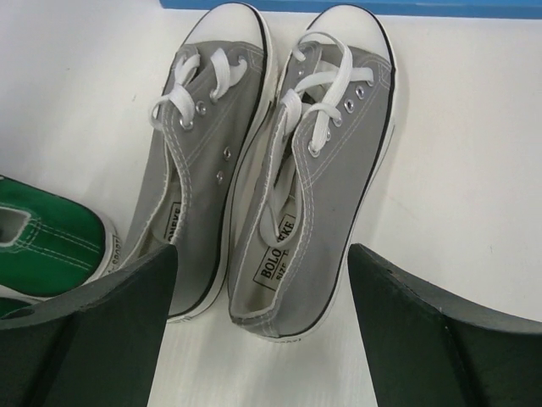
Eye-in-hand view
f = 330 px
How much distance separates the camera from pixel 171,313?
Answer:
Somewhere near 18.5 centimetres.
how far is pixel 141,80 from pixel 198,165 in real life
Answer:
Roughly 16.8 centimetres in a straight line.
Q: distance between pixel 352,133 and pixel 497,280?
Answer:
I'd say 12.9 centimetres.
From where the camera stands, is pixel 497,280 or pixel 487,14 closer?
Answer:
It's pixel 497,280.
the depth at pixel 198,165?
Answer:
It's 18.6 centimetres away.
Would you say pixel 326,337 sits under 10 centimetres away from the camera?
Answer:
nope
